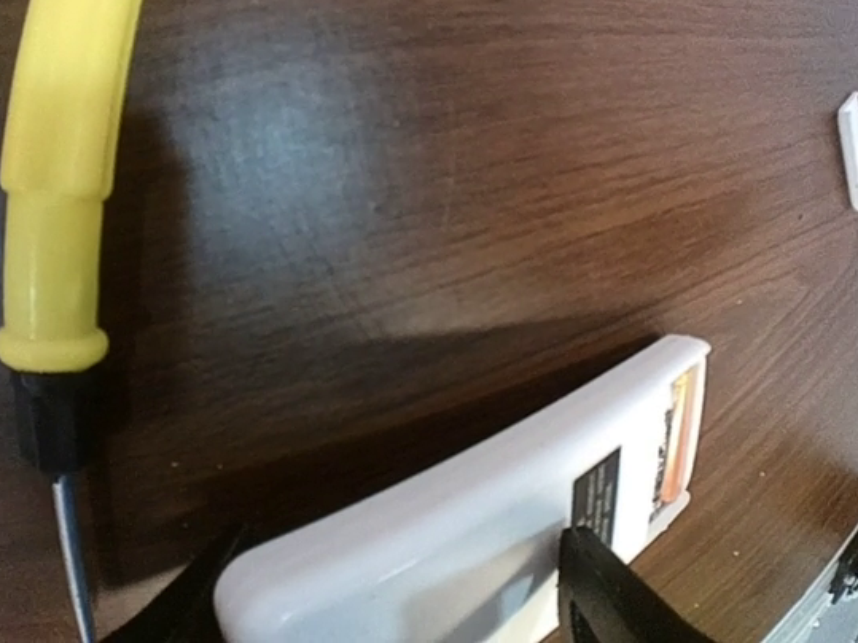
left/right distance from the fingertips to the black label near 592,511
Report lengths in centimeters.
Looks like 3.8 cm right.
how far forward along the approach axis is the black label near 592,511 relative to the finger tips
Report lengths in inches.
0.3 in or so.
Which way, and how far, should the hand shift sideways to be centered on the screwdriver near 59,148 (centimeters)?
I'd say 4.9 cm left.
